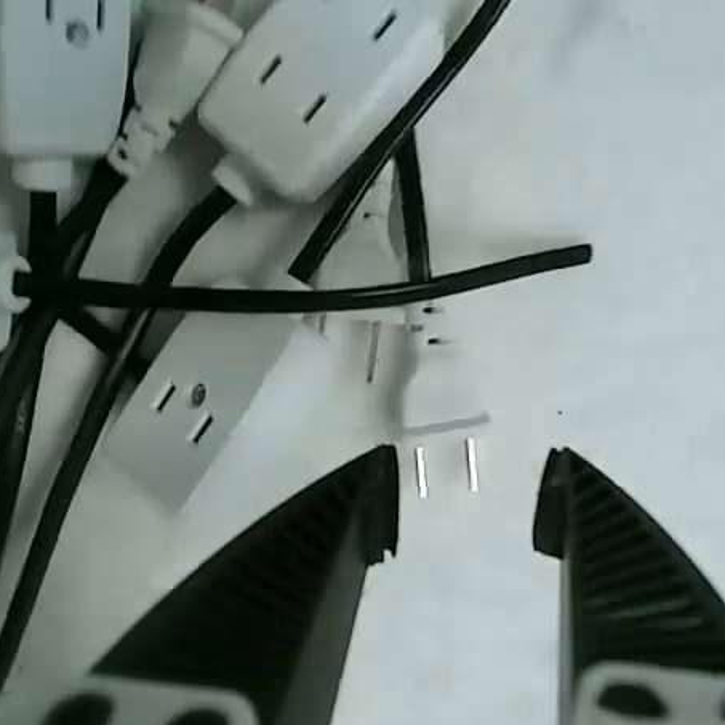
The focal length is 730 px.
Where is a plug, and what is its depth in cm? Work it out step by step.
Location: (320, 72)
Opposite edges: (248, 33), (372, 139)
Size in pixels = √((372 − 248)² + (139 − 33)²) = 163 px
Actual size ≈ 3.3 cm
Distance = focal length × actual size / size in pixels = 730 × 3.3 / 163 = 14.8 cm
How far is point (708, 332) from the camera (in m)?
0.187
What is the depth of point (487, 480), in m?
0.185
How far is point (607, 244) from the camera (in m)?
0.181
